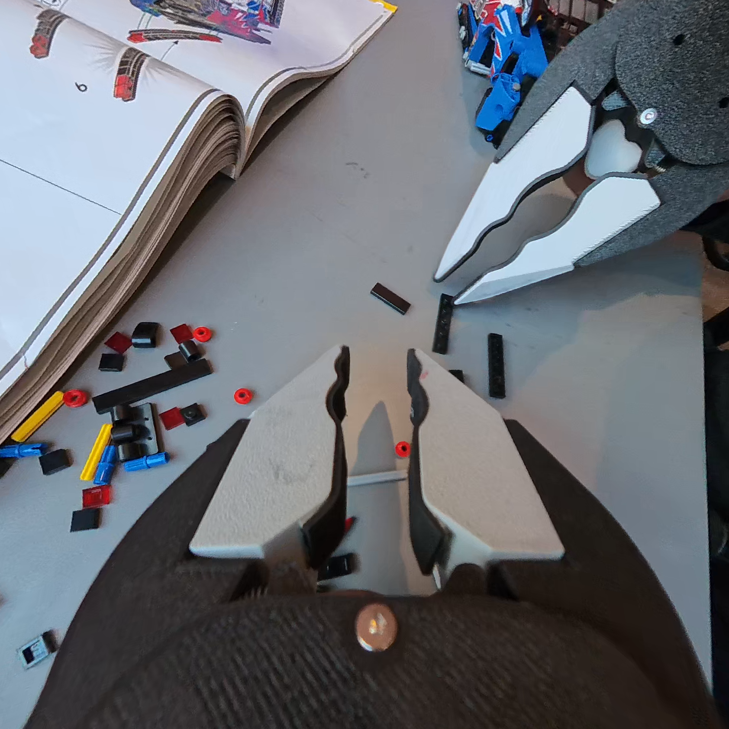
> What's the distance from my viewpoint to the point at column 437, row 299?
22 centimetres from the camera.
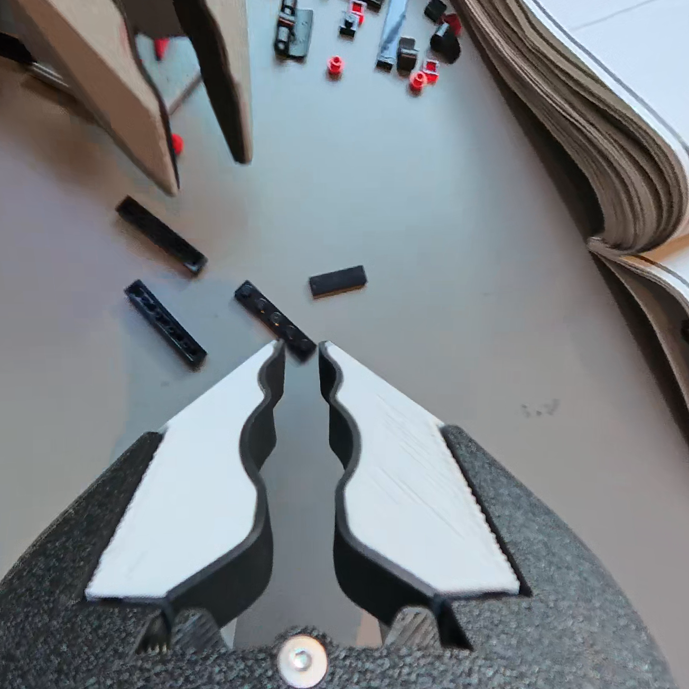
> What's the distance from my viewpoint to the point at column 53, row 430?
15 centimetres from the camera.
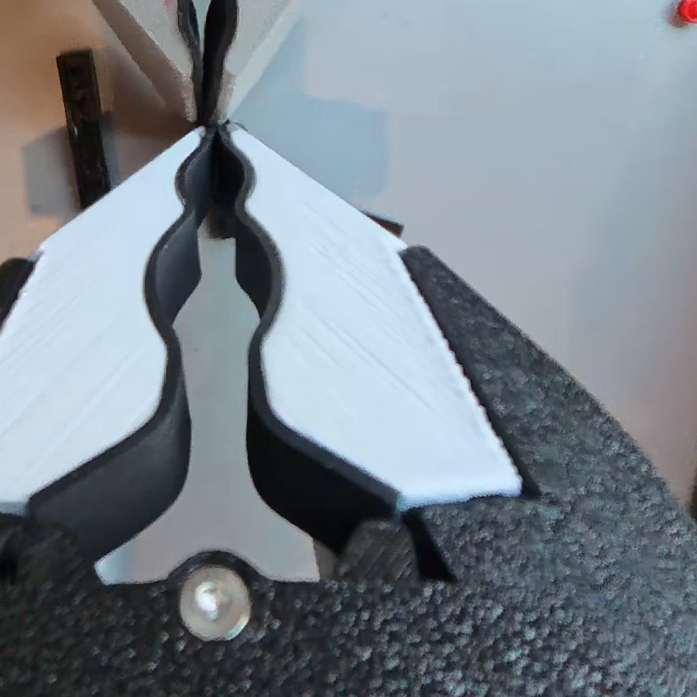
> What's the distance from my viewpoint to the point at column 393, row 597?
6 centimetres from the camera.
